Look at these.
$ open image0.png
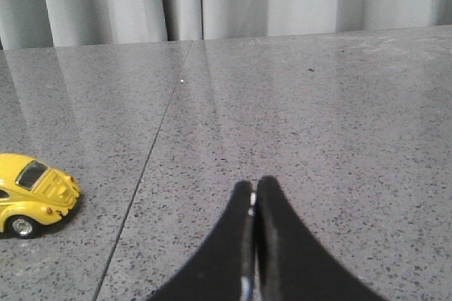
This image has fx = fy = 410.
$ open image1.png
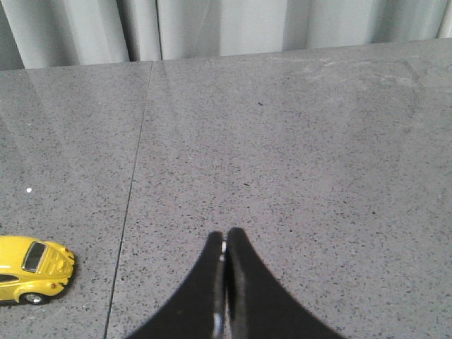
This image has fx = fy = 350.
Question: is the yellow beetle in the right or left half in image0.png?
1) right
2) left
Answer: 2

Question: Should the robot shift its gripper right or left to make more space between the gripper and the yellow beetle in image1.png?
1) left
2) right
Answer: 2

